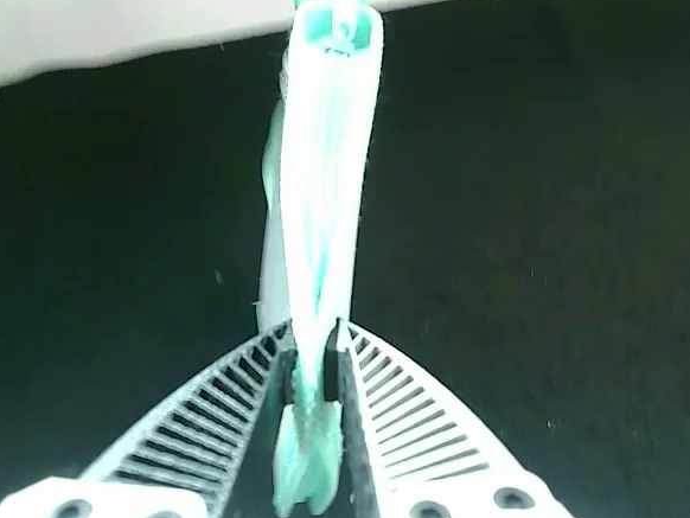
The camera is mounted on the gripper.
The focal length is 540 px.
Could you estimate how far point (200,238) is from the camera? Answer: 33.9 cm
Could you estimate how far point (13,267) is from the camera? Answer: 32.8 cm
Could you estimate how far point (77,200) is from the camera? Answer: 34.4 cm
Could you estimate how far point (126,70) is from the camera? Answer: 37.7 cm
